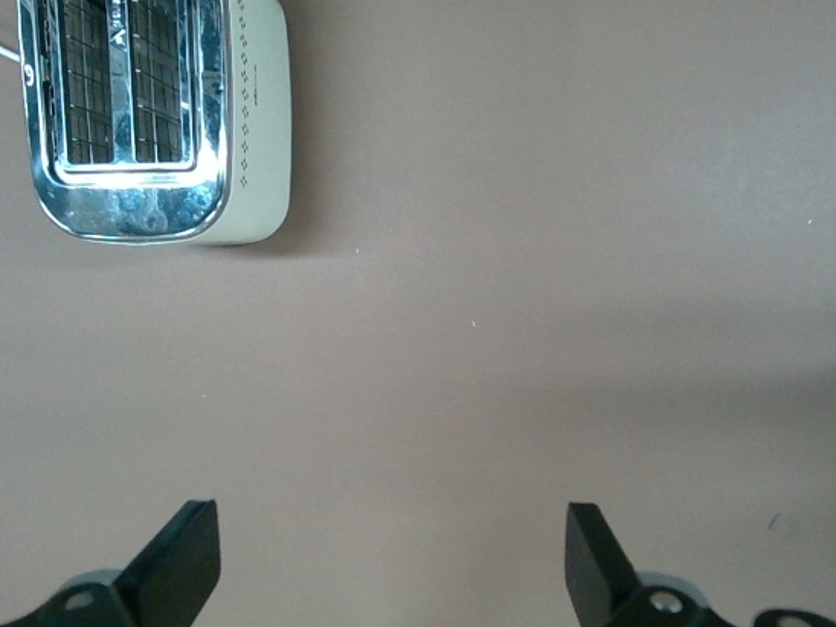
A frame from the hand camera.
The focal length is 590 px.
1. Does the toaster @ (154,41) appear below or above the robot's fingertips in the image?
Above.
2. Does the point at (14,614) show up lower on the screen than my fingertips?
Yes.
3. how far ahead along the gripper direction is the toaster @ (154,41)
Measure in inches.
11.8 in.
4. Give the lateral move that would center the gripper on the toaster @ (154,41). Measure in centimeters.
Left by 19.7 cm.
